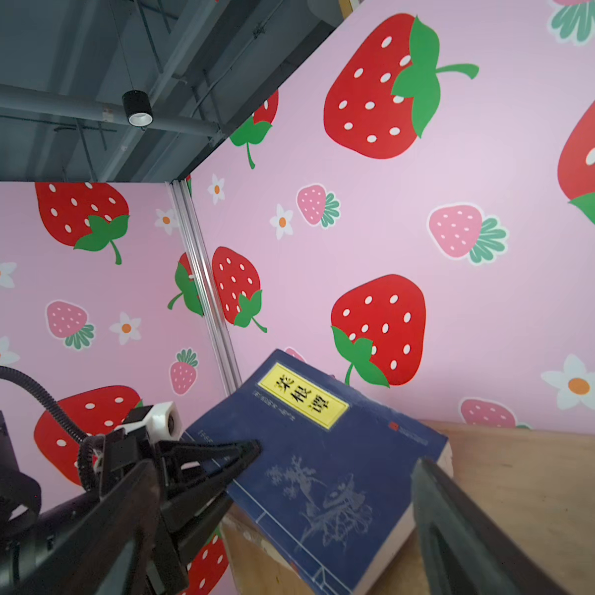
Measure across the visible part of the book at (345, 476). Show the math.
Physical size ≈ 17.7 cm
Opposite edges: (252, 374), (404, 541)
Size in the image = √((404 - 252)² + (541 - 374)²) = 226 px
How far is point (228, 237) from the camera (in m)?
0.772
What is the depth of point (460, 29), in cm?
40.0
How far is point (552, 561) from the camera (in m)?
0.173
